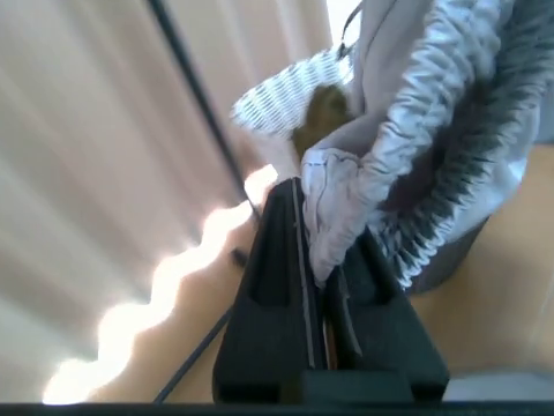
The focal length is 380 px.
**Question:** Depth-wise, point <215, 64> or point <29, 185>: which comes first? Tell me briefly.
**Answer:** Point <29, 185> is closer.

**Question:** Depth ordering question: point <489, 313> in front of point <158, 304> relative to the camera?
**Answer:** yes

**Question:** If you measured straight from point <158, 304> to point <7, 325> with a ruler, what would you get, in millimeters? Tell me briefly.
**Answer:** They're about 336 millimeters apart.

**Question:** Quick one: depth of point <7, 325>, in millimeters? Tell me briefly.
**Answer:** Roughly 719 millimeters.

**Question:** Checking: how far is point <162, 94> from my camera right now, in millimeters? Tell me briefly.
**Answer:** 822 millimeters or so.

